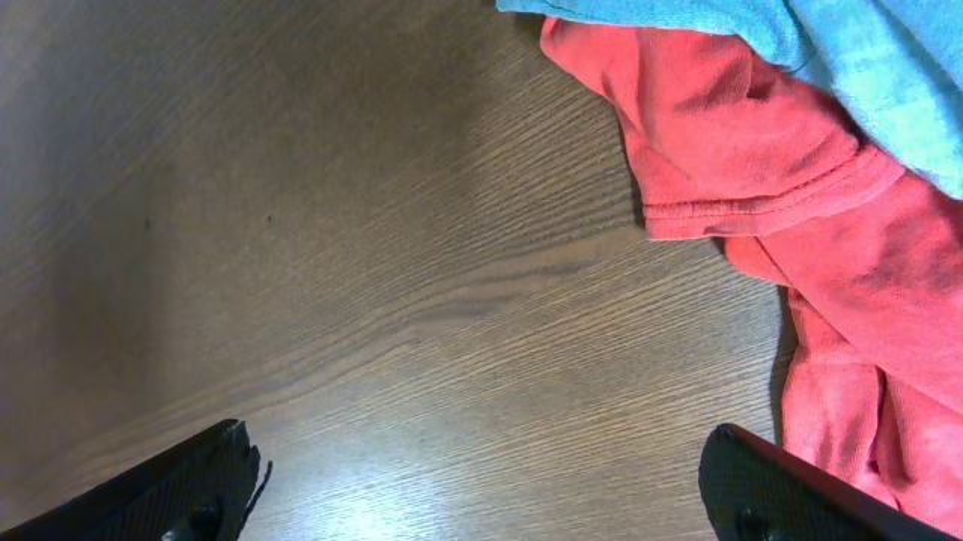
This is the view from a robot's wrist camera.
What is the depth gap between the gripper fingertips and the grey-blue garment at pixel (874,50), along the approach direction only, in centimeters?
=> Close to 8.5 cm.
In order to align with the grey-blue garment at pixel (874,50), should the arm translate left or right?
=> Right, that's it.
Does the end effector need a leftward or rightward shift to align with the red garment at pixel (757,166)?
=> I'd say right.
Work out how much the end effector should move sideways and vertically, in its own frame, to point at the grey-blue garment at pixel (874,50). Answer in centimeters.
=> Move the gripper 11.6 cm right and 7.1 cm up.
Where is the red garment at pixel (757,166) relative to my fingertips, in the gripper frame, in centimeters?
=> The TCP reaches the red garment at pixel (757,166) after a tool-frame translation of 10.1 cm right, 3.2 cm up and 10.5 cm forward.
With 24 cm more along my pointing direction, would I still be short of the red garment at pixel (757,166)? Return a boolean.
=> false
